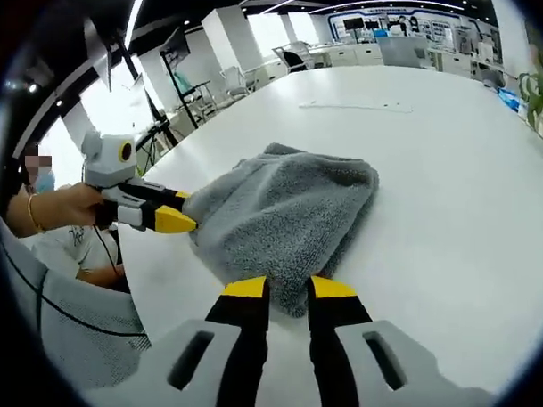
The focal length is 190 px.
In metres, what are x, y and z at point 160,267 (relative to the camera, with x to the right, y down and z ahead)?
(-0.172, 0.100, 0.243)

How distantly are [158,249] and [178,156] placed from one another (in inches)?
15.37

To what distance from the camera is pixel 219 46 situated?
3.307 meters

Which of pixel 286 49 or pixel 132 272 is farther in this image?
pixel 286 49

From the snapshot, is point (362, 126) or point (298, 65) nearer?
point (362, 126)

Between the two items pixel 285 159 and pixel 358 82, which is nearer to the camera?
pixel 285 159

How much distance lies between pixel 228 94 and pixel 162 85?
1.939 metres

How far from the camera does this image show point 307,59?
2218 mm

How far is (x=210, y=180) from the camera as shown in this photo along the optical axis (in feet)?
1.165

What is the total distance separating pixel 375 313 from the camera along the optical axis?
11.9 centimetres

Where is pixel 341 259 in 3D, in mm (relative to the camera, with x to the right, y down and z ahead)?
(65, 54, 165)

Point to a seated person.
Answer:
[71, 251]

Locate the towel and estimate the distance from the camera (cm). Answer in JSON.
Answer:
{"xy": [293, 209], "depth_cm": 16.4}

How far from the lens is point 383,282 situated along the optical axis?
13.3cm

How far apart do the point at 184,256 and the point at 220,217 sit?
0.335 ft

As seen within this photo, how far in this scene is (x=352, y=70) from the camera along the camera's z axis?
67.4cm

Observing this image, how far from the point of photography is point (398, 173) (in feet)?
0.667

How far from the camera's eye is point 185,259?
0.237 m

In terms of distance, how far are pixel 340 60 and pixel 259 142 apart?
9.196 ft
